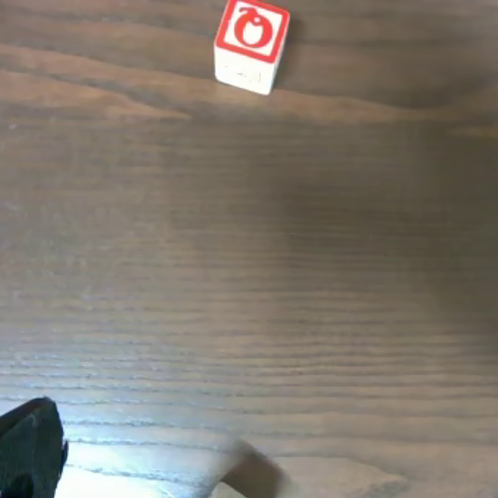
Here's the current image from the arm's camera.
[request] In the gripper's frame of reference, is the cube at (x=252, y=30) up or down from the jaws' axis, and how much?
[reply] Up: 3.1 inches
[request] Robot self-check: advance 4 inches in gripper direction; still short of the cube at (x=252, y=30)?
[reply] Yep
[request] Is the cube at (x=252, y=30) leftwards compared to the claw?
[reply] Yep
